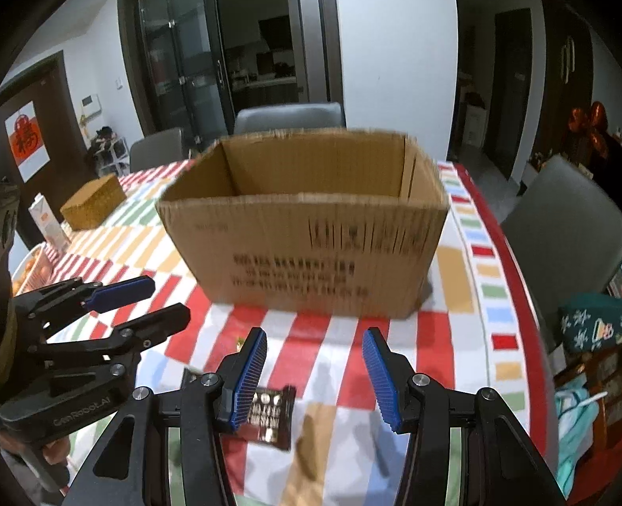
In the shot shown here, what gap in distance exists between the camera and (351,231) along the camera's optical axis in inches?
6.40

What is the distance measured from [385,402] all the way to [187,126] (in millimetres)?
2021

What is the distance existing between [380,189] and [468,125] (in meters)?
3.325

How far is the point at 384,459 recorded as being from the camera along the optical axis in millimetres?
145

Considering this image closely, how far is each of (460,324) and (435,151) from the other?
1.264m

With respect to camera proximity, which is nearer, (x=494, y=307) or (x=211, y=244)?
(x=211, y=244)

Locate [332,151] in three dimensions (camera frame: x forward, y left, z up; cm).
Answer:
(26.6, -2.4, 11.8)

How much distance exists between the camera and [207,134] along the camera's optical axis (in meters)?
1.560

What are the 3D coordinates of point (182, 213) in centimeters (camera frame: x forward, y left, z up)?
(17.6, 10.3, 3.3)

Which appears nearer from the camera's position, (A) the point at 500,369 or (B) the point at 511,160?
(A) the point at 500,369

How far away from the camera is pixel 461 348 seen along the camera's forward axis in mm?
209

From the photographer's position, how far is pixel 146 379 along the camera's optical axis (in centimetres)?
20.8

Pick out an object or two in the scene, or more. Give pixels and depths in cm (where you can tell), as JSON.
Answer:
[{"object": "black cracker packet", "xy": [271, 414], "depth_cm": 17.3}, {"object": "teal bag", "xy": [596, 327]}, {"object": "woven golden box", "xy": [93, 206]}, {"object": "white carton", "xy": [46, 224]}]

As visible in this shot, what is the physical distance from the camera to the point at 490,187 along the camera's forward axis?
1829mm

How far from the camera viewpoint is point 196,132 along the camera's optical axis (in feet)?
5.019

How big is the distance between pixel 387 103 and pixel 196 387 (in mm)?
1366

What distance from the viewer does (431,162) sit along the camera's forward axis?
0.180 metres

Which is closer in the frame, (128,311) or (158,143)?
(128,311)
